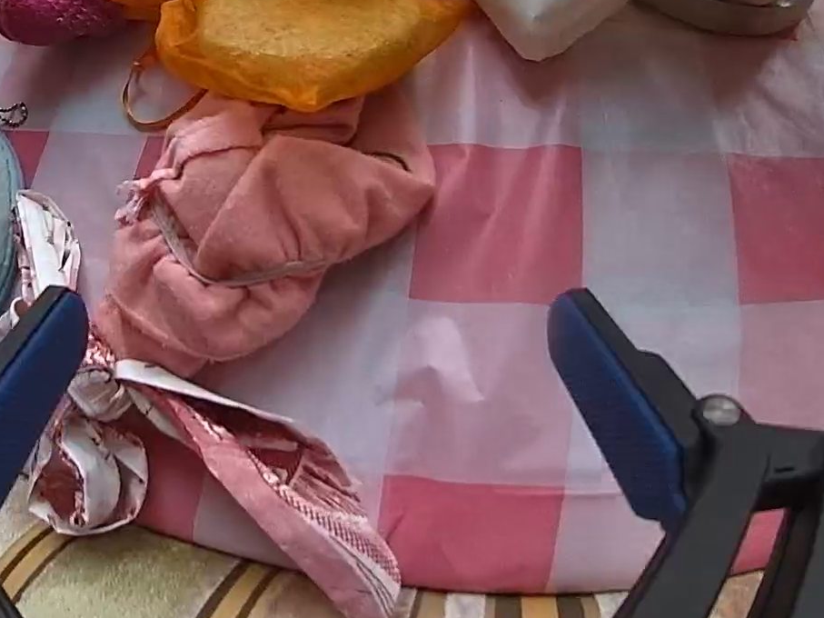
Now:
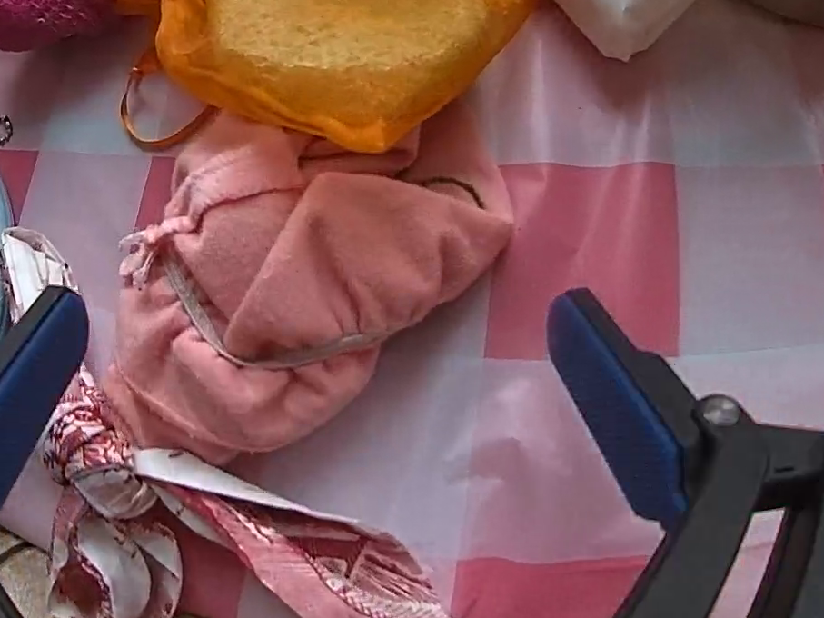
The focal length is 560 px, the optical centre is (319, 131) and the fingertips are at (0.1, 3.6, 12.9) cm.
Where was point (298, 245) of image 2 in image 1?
[254, 186]
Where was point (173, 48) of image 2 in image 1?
[169, 41]
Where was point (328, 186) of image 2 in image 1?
[282, 145]
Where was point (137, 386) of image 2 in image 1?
[123, 304]
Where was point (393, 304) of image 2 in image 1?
[328, 239]
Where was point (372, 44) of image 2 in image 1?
[321, 39]
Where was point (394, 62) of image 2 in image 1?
[336, 53]
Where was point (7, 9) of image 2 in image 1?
[32, 8]
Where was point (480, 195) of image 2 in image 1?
[408, 164]
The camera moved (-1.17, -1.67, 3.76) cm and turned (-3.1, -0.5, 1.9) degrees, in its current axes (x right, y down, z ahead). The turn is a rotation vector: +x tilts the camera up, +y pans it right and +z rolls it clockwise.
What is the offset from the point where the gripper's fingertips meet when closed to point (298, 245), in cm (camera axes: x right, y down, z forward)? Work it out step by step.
Match in image 1: (254, 186)
Lens distortion: small
Corrected for the turn = (254, 186) rotated by (3.1, 0.5, -1.9) degrees = (261, 158)
Disparity in y = 158 − 245 = -87 px
Pixels from centre = 158 − 131 = 27 px
Depth = (focal length × move down − pixels from centre × move ahead) / disparity = (560 × (-1.67) − 27 × 3.76) / (-87) = (-935.2 − 101.52) / (-87) = -1036.72 / (-87) = 11.9 cm
Right of the camera = (x − centre x) × depth / focal length = (298 − 319) × 11.9 / 560 = -0.4 cm
Down from the camera = (y − centre y) × depth / focal length = (245 − 131) × 11.9 / 560 = 2.4 cm
From the fingertips = (right, down, depth) − fingertips = (-0.4, 2.4, 11.9) − (0.1, 3.6, 12.9) = (-0.5, -1.2, -1.0) cm
Between the fingers? maybe
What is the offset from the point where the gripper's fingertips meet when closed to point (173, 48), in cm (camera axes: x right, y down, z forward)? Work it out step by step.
Match in image 1: (169, 41)
Lens distortion: small
Corrected for the turn = (169, 41) rotated by (3.1, 0.5, -1.9) degrees = (169, 15)
Disparity in y = 15 − 48 = -33 px
Pixels from centre = 15 − 131 = -116 px
Depth = (focal length × move down − pixels from centre × move ahead) / disparity = (560 × (-1.67) − (-116) × 3.76) / (-33) = (-935.2 − (-436.16)) / (-33) = -499.04 / (-33) = 15.1 cm
Right of the camera ≈ -4.1 cm
Down from the camera ≈ -2.3 cm
From the fingertips = (right, down, depth) − fingertips = (-4.1, -2.3, 15.1) − (0.1, 3.6, 12.9) = (-4.2, -5.9, 2.2) cm
Between the fingers? no
